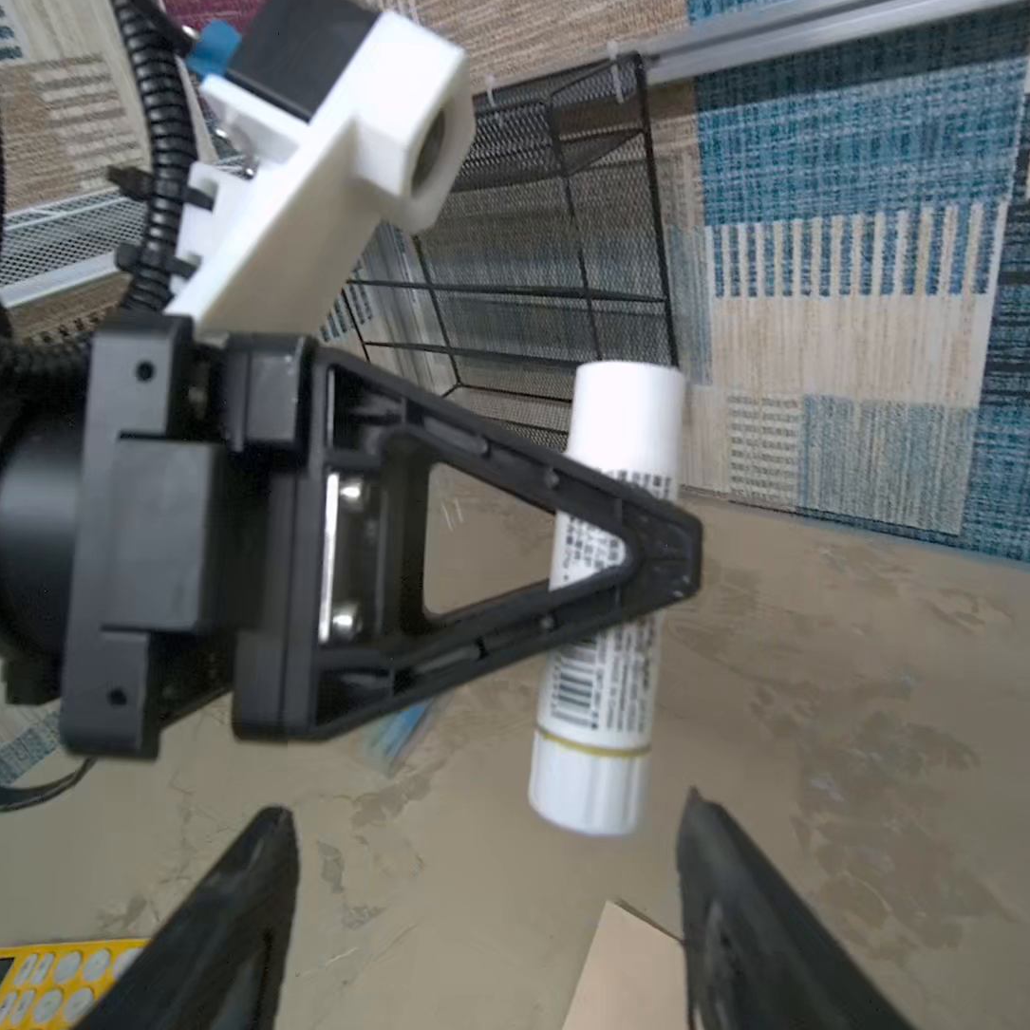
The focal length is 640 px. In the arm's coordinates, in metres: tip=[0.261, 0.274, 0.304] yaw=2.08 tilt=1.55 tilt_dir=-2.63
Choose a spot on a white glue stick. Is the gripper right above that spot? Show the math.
White glue stick: at (629, 416)
Where the gripper would land: below the picture
Error right in the picture ≈ 0.038 m
Error up in the picture ≈ 0.062 m
Picture right, in the arm's axes = (cos(yaw), sin(yaw)) = (cos(2.08), sin(2.08)) = (-0.487, 0.873)
Picture up, in the arm's axes = (-sin(yaw), cos(yaw)) = (-0.873, -0.487)
Move = error right · picture right + error up · picture up = 0.038 · (-0.487, 0.873) + 0.062 · (-0.873, -0.487) = (-0.073, 0.003) m
Target = tip + move = (0.261, 0.274) + (-0.073, 0.003) = (0.188, 0.277) m
Distance to move = √((-0.073)² + 0.003²) = 0.073 m
Lined up (within 0.02 m)? 0.073 ≥ 0.02, so no
